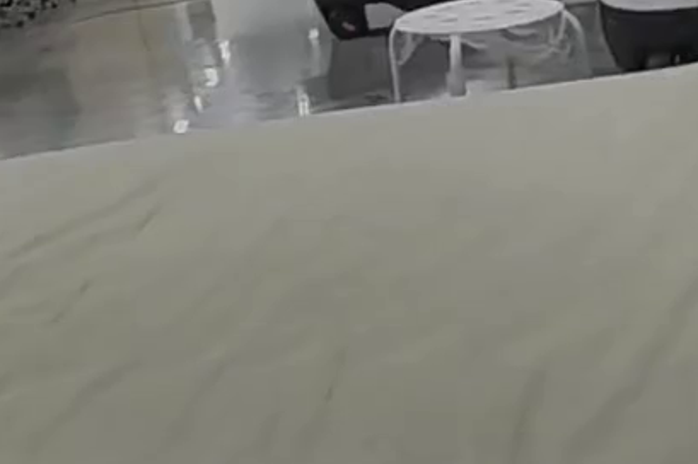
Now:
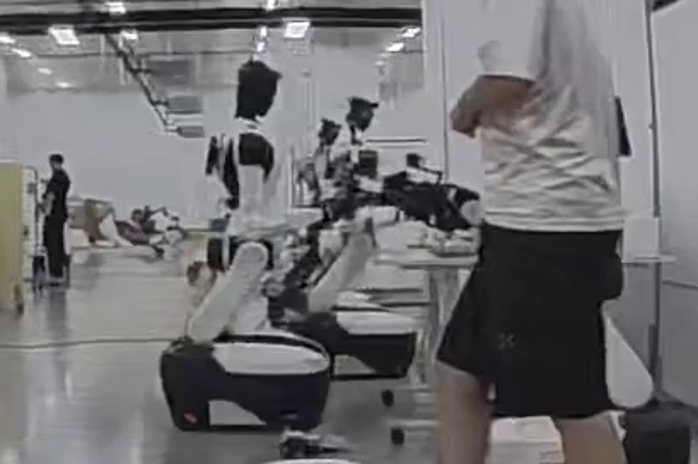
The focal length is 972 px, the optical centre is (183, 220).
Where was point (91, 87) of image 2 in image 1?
out of view
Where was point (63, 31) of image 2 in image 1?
out of view
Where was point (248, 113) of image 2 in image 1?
out of view
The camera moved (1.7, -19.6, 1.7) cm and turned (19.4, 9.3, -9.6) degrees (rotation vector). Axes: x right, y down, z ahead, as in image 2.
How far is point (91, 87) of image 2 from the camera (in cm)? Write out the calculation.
Match in image 1: out of view, so can't triangulate
Depth ≈ 867.2 cm
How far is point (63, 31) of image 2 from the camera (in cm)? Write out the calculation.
Match in image 1: out of view, so can't triangulate
Depth ≈ 866.7 cm
